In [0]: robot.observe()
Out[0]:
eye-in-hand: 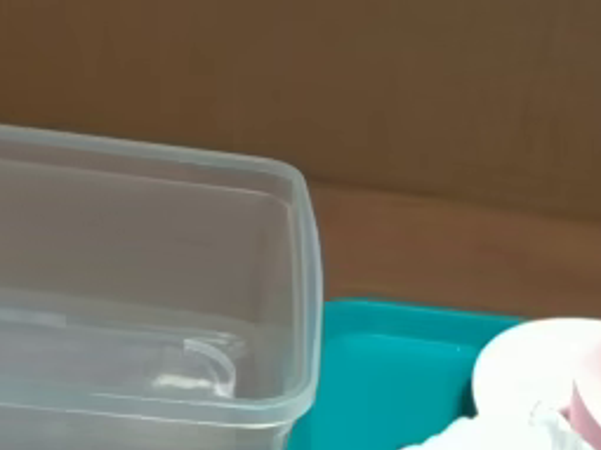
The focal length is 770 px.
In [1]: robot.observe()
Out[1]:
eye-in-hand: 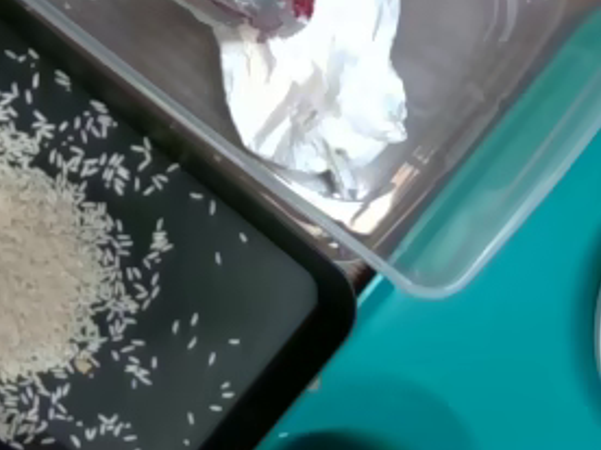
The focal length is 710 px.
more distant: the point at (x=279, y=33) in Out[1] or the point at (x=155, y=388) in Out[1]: point at (x=155, y=388) in Out[1]
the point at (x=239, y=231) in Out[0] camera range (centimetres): 38
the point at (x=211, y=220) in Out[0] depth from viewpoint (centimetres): 38
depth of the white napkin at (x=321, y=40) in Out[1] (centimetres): 32
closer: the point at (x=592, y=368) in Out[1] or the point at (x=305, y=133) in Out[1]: point at (x=305, y=133) in Out[1]
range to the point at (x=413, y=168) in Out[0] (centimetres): 63
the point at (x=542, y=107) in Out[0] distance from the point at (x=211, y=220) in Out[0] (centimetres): 34
